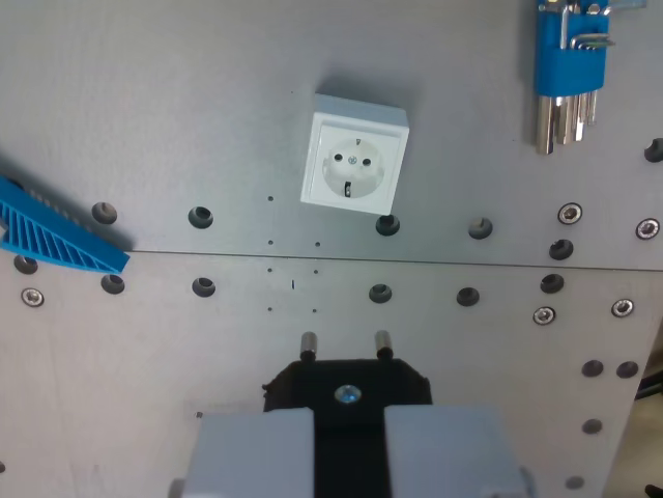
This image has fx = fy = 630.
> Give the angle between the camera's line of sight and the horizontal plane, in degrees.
approximately 64°
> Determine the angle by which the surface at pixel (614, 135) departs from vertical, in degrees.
approximately 90°
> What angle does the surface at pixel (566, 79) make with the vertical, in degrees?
approximately 85°
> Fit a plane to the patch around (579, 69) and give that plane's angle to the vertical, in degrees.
approximately 80°
